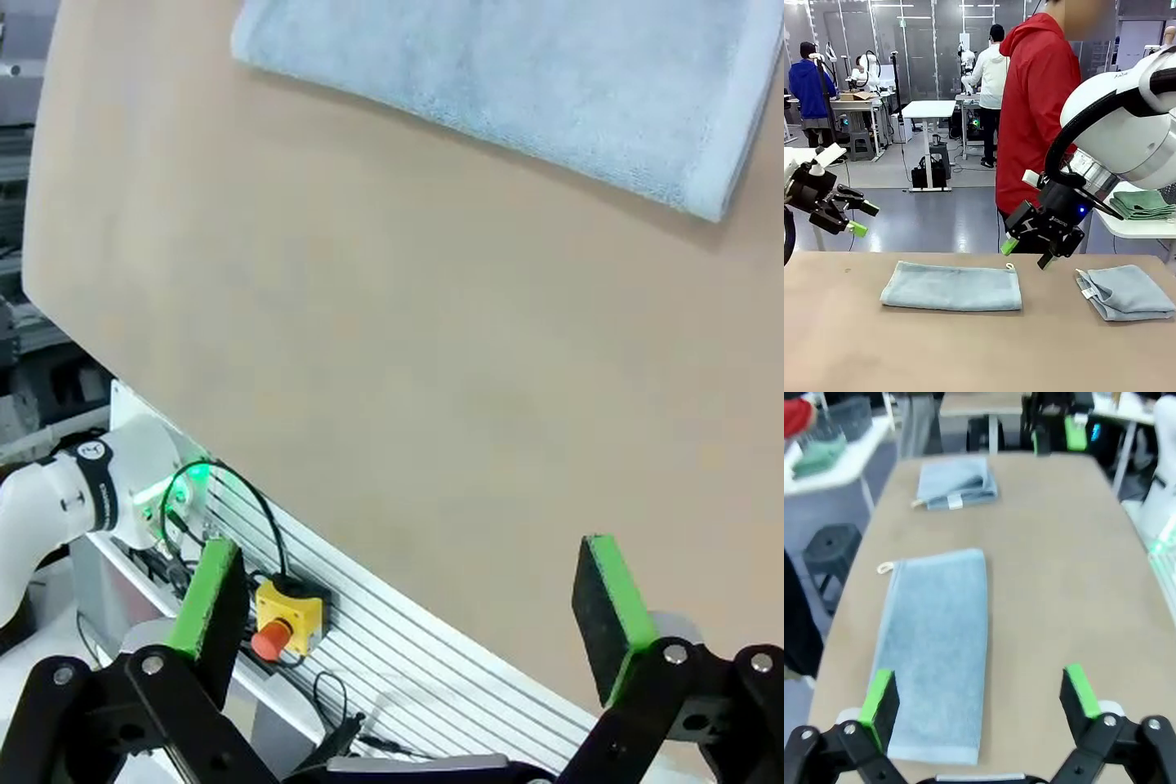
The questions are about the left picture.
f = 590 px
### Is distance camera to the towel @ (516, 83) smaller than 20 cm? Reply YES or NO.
NO.

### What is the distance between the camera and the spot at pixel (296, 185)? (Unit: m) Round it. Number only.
0.41

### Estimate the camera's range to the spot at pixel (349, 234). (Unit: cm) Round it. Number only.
40

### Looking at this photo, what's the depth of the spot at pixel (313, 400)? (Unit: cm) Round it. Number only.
45

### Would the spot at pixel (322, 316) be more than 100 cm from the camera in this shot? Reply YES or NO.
NO.

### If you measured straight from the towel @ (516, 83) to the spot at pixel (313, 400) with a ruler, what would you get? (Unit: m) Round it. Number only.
0.27

